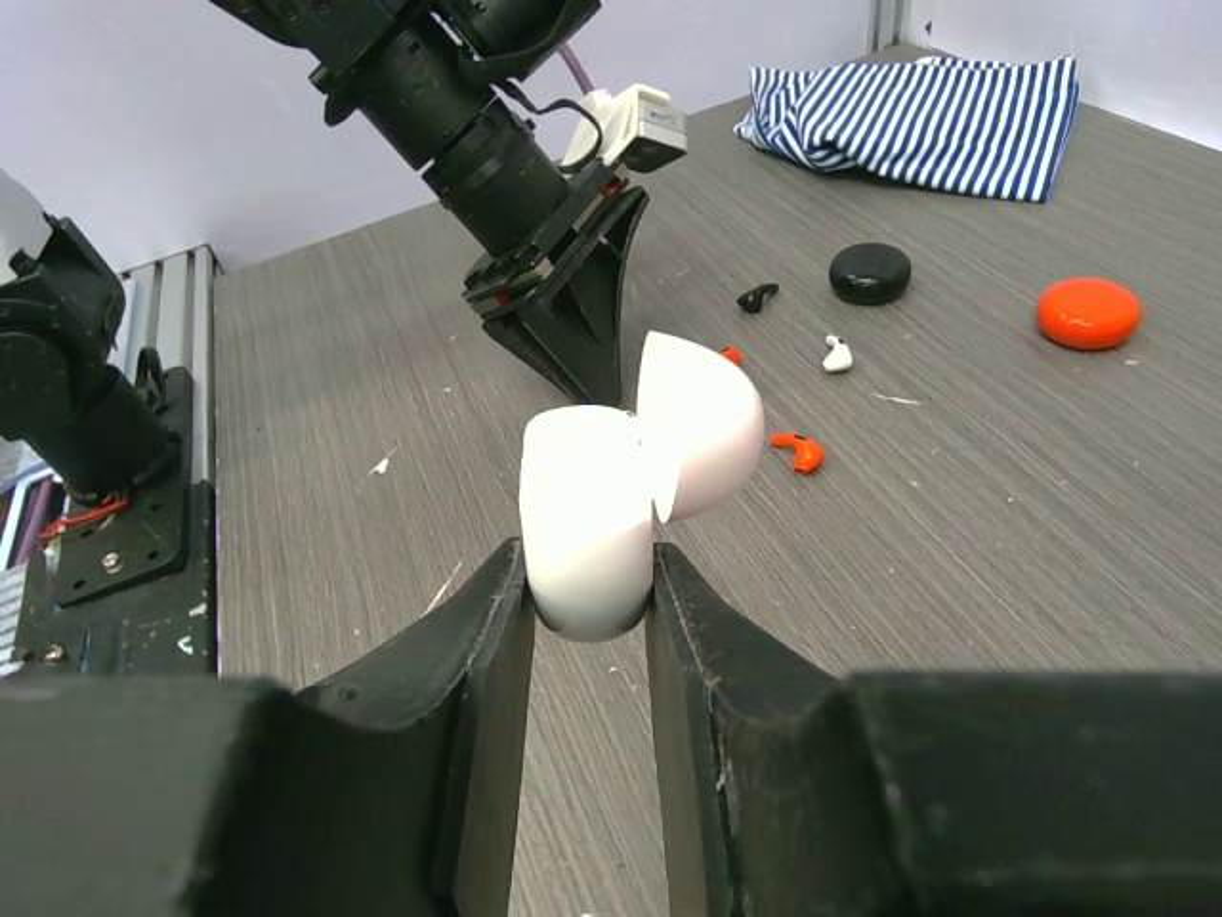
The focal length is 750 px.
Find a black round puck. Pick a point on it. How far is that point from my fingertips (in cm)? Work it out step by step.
Where the fingertips would meet: at (589, 557), depth: about 14.9 cm
Black round puck: at (871, 272), depth: about 45.5 cm
Forward = object depth - fingertip depth = 45.5 - 14.9 = 30.6 cm
Right of the fingertips: about 16.7 cm
Down from the fingertips: about -13.6 cm
Total distance = sqrt(forward^2 + right^2 + down^2) = sqrt(30.6^2 + 16.7^2 + (-13.6)^2) = 37.4 cm
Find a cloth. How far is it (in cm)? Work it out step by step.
Location: (978, 128)
Edge pixels: (736, 129), (1068, 129)
Span in pixels = 1068 - 736 = 332 px
True span: about 25.2 cm
Distance = focal length * true span / span in pixels = 750 * 25.2 / 332 = 56.9 cm
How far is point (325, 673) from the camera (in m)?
0.346
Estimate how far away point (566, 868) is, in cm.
27.0
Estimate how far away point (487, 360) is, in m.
0.492
